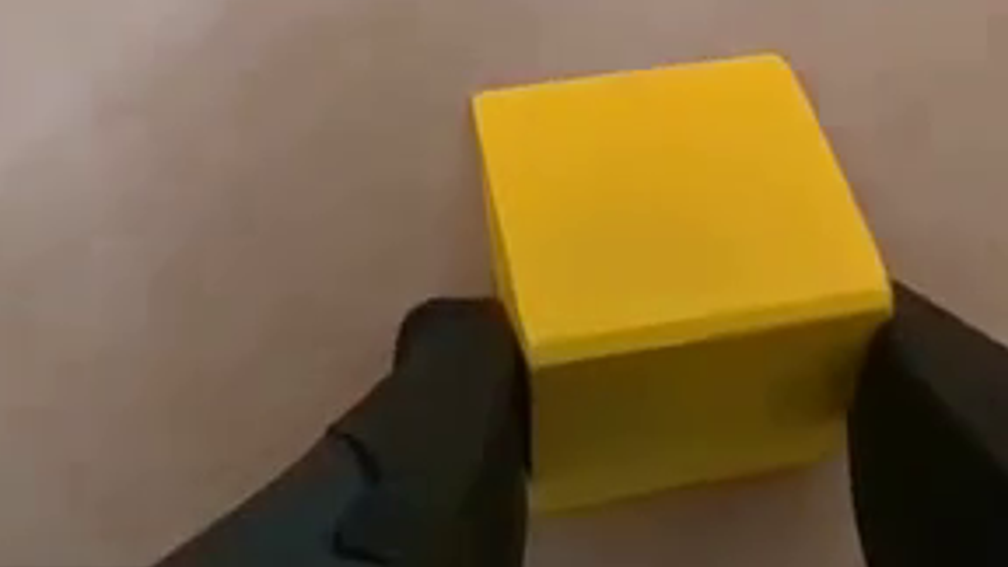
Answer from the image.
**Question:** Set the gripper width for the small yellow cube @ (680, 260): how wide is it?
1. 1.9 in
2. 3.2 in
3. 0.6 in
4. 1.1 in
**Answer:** 4

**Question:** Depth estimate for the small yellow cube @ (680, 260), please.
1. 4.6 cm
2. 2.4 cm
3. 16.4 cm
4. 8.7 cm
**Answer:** 4

